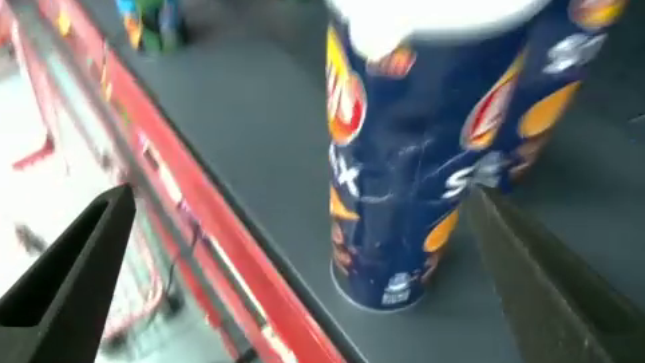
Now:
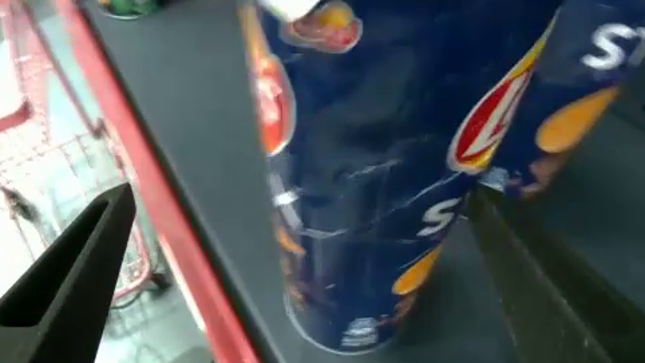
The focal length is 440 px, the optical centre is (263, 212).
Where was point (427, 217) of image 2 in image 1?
[449, 183]
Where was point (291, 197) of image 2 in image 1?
[353, 173]
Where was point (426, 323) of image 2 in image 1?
[448, 281]
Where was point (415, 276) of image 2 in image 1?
[440, 235]
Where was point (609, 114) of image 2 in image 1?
[578, 106]
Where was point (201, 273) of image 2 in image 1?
[255, 260]
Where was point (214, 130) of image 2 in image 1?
[249, 143]
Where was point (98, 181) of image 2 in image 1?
hidden
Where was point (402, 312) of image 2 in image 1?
[428, 271]
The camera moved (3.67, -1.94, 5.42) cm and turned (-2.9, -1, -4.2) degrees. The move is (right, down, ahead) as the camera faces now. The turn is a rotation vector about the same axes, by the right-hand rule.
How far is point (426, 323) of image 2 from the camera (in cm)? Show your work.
In image 1: (448, 281)
Lens distortion: small
With the camera's turn undone = (448, 281) rotated by (2.9, 1, 4.2) degrees = (451, 272)
Disparity in y = 272 - 323 = -51 px
Pixels from centre = 272 - 212 = 60 px
Depth = (focal length * move down - pixels from centre * move ahead) / disparity = (440 * (-1.94) - 60 * 5.42) / (-51) = (-853.6 - 325.2) / (-51) = -1178.8 / (-51) = 23.1 cm
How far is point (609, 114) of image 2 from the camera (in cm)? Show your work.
In image 1: (578, 106)
Lens distortion: small
With the camera's turn undone = (578, 106) rotated by (2.9, 1, 4.2) degrees = (602, 105)
Disparity in y = 105 - 114 = -9 px, too small to triangulate
Estimated depth: about 29.9 cm
